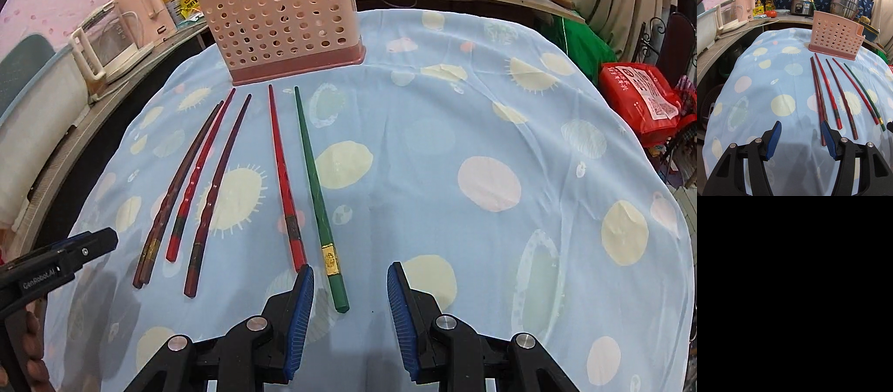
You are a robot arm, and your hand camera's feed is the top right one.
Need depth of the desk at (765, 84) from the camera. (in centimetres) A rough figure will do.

20 cm

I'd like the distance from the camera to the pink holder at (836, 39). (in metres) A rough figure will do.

0.23 m

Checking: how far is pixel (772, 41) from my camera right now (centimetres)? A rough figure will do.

31 cm

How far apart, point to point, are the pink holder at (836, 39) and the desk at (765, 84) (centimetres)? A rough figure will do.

25 cm

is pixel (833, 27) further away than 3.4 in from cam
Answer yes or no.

yes

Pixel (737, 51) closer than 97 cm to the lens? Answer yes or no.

yes

